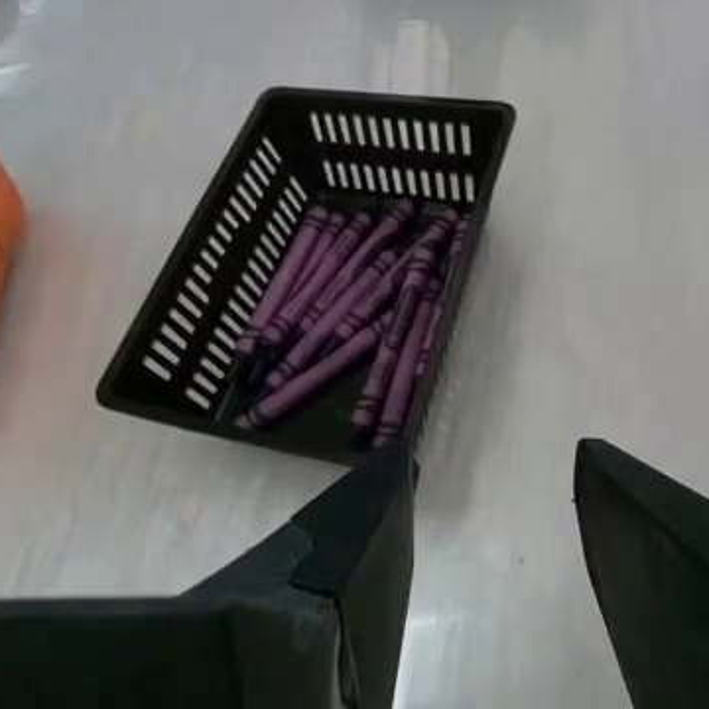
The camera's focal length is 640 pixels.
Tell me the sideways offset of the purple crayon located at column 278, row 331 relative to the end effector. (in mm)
left 76
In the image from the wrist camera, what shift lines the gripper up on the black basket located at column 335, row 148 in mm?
left 57; up 47
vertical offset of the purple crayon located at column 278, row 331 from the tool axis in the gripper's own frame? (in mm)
down 25
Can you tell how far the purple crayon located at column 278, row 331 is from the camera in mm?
267
